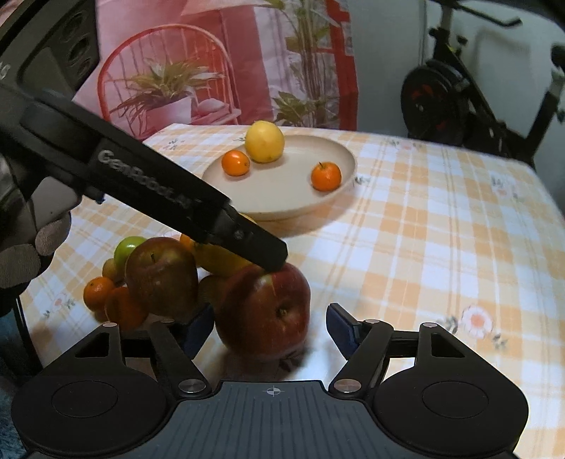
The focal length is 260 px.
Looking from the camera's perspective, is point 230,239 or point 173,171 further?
point 230,239

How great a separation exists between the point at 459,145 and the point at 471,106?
21.3 cm

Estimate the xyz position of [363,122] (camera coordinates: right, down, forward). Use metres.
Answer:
(0.513, -0.691, 1.282)

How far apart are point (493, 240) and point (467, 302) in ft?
0.314

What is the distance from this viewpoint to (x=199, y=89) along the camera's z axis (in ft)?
2.181

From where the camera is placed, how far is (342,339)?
107mm

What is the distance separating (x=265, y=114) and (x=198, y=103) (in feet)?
0.778

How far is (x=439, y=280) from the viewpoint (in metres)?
0.189

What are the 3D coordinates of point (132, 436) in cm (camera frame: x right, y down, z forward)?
(-2.8, 3.8, 3.7)

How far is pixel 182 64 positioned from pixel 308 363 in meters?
0.787

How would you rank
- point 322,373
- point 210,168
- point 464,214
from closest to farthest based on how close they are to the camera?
point 322,373 → point 464,214 → point 210,168

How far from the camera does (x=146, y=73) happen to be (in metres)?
0.559

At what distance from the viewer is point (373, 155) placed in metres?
0.353

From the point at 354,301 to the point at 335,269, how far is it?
3.5 cm

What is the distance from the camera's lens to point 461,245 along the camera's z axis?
0.208 metres

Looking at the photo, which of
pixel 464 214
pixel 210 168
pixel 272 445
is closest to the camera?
pixel 272 445

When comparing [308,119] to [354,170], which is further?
[308,119]

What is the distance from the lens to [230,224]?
116 mm

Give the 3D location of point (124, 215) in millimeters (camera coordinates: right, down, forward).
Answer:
(-217, -47, 348)

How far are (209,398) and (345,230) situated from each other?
22.1cm

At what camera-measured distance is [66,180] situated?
0.090 m

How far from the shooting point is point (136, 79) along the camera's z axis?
1.826ft

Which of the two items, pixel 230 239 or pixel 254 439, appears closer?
pixel 254 439
